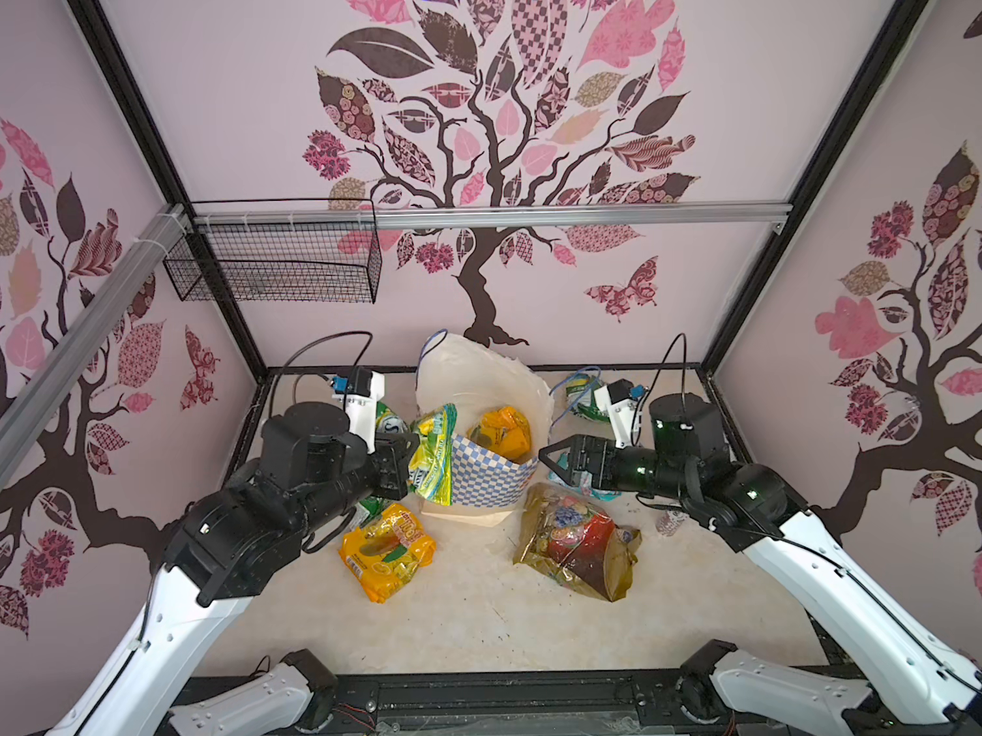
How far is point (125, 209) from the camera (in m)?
0.76
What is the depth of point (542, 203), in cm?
94.9
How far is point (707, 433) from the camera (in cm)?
49.6
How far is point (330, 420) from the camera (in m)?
0.42
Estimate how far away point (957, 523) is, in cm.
65.6
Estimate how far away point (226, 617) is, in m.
0.40
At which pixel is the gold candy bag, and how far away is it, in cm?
(564, 534), 87.7 cm
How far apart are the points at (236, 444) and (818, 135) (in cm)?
135.7
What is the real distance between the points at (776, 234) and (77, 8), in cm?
124.0
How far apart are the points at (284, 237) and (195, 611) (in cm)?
77.8
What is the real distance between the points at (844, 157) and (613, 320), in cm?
51.4
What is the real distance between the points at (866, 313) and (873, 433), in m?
0.20
